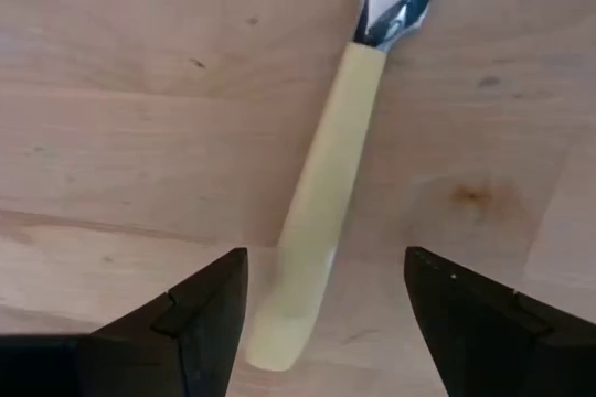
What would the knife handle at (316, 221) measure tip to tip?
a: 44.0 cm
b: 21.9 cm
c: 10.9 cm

c

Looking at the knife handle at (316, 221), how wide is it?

1.7 cm.

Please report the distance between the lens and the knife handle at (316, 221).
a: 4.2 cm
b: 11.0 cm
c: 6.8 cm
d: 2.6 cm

b

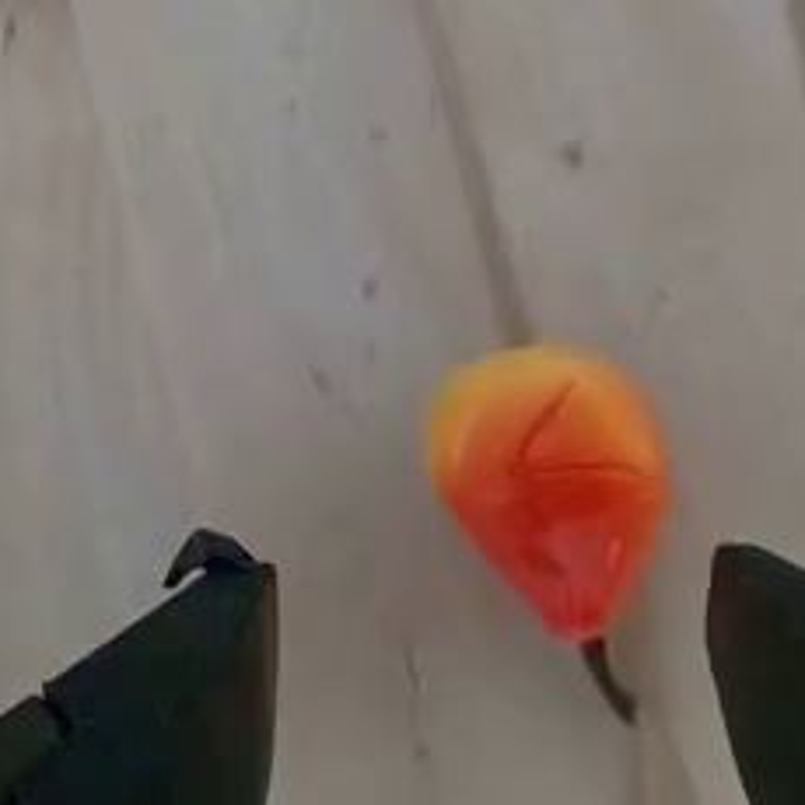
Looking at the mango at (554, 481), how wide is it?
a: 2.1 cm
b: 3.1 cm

b

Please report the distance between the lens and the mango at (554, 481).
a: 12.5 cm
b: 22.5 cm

a

